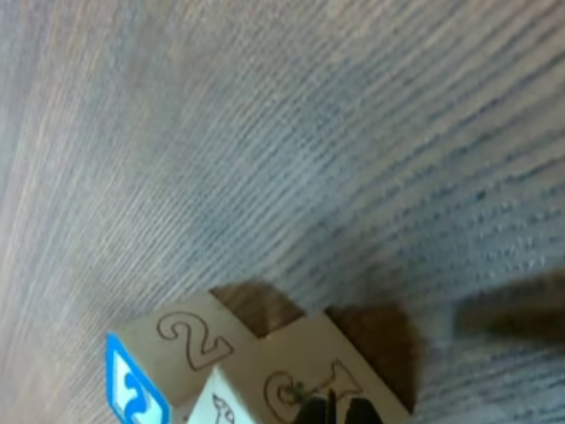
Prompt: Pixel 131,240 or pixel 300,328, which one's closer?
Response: Pixel 300,328

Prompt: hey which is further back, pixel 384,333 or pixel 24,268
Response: Pixel 24,268

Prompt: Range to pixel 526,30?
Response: 7.6 centimeters

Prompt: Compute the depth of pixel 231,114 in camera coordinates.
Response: 13.3 centimeters

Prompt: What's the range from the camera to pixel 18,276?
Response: 30.9 centimeters

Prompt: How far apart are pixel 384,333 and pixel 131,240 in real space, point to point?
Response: 10.7 centimeters

